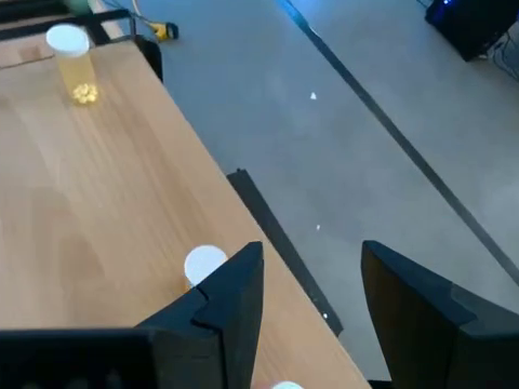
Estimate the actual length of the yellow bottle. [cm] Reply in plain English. In real life, the yellow bottle is about 6.3 cm long.
